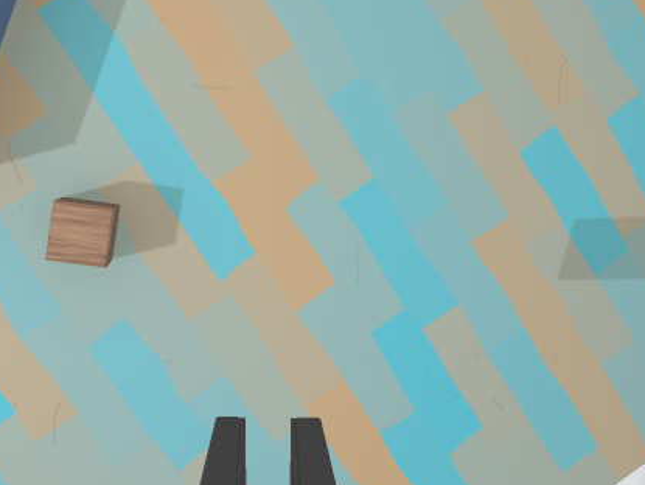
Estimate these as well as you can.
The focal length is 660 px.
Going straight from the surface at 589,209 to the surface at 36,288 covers 225 mm.
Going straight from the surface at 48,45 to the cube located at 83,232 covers 73 mm.
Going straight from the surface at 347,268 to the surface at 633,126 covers 133 mm.
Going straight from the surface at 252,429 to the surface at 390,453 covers 58 mm.
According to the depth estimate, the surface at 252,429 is 269 mm from the camera.
